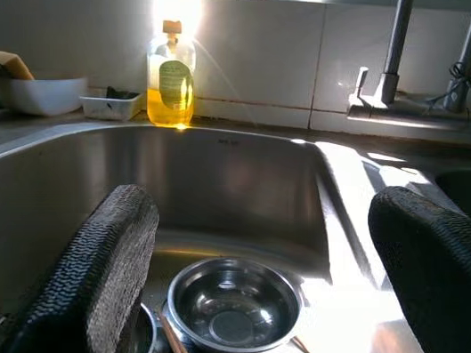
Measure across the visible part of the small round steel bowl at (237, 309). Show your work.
True size: about 15.4 cm
Endpoints: (169, 287), (293, 328)
Apparent size = sqrt((293 - 169)^2 + (328 - 287)^2) = 131 px
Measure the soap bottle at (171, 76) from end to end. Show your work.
True size: about 15.3 cm
Endpoints: (171, 20), (171, 126)
Apparent size = 126 - 20 = 106 px
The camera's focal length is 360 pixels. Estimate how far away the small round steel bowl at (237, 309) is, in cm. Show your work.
Distance = focal length * true size / apparent size = 360 * 15.4 / 131 = 42.3 cm
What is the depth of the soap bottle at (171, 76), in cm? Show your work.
Distance = focal length * true size / apparent size = 360 * 15.3 / 106 = 52.0 cm
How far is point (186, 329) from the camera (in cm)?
39.2
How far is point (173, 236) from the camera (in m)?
0.566
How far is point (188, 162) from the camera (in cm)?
55.9
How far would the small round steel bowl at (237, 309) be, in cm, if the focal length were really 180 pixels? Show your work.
Distance = focal length * true size / apparent size = 180 * 15.4 / 131 = 21.2 cm
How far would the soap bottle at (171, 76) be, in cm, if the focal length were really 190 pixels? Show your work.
Distance = focal length * true size / apparent size = 190 * 15.3 / 106 = 27.4 cm
